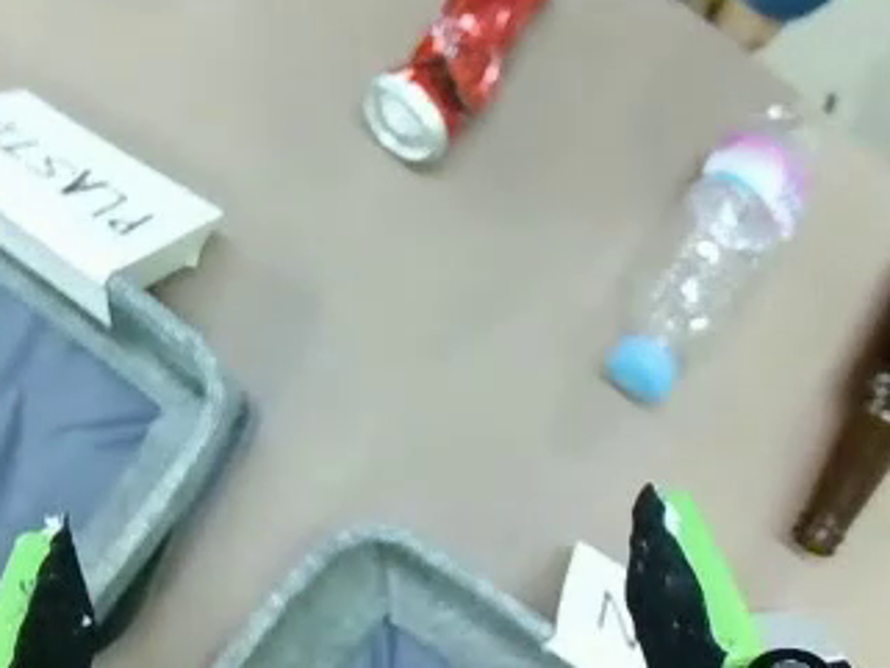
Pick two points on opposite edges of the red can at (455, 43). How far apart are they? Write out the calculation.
Actual span ≈ 4.5 cm
Opposite edges: (430, 25), (503, 77)
Apparent span = √((503 − 430)² + (77 − 25)²) = 90 px
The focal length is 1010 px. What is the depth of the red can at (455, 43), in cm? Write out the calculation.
Distance = focal length × actual span / apparent span = 1010 × 4.5 / 90 = 50.5 cm
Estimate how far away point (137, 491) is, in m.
0.430
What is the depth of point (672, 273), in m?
0.483
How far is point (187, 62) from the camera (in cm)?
51.5
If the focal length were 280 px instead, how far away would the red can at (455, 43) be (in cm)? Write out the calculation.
Distance = focal length × actual span / apparent span = 280 × 4.5 / 90 = 14.0 cm
